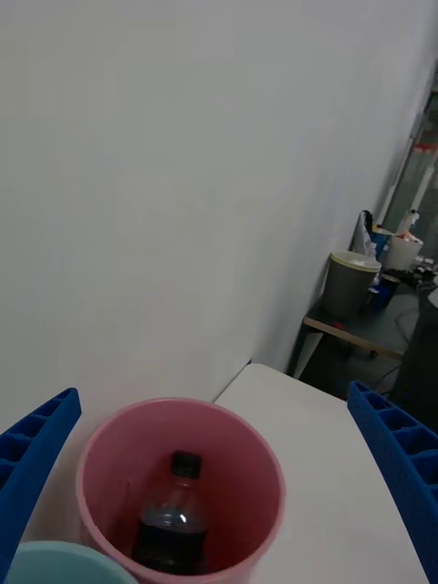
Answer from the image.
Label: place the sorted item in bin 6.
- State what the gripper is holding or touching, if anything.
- The gripper is open and isn't holding anything.
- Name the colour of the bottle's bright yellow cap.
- The cap is black, not yellow.
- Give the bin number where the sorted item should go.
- Bin 6
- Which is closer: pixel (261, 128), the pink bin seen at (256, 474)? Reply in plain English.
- The nearer one is the pink bin seen at (256, 474).
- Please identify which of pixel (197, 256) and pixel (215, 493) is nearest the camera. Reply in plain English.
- It's pixel (215, 493).
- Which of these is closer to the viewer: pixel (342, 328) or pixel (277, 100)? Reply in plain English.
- Pixel (277, 100) is nearer.
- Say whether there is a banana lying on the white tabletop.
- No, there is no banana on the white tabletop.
